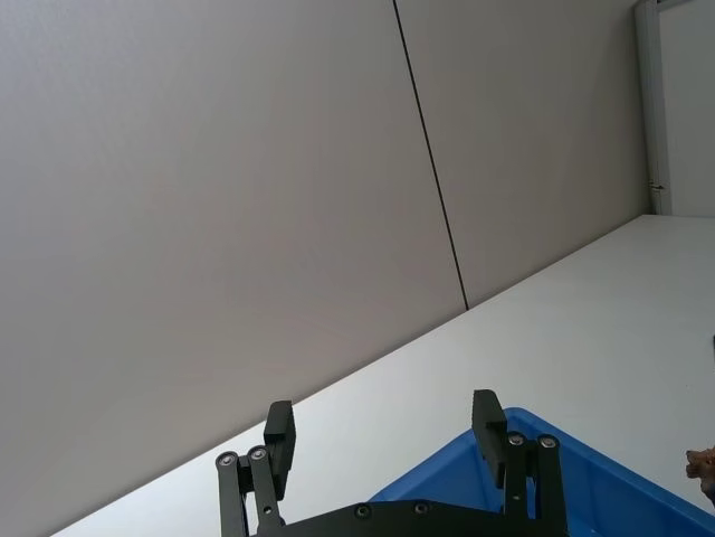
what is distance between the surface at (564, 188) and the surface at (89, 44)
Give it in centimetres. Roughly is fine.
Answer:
About 67 cm, straight-line.
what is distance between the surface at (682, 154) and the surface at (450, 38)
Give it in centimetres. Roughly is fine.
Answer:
About 43 cm, straight-line.
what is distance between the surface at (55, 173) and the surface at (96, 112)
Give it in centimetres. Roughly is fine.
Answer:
About 7 cm, straight-line.
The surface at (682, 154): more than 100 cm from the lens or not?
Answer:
no
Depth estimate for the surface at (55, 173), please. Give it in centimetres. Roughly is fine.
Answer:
About 41 cm.
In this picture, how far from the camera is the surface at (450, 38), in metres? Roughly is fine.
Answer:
0.58 m or so.
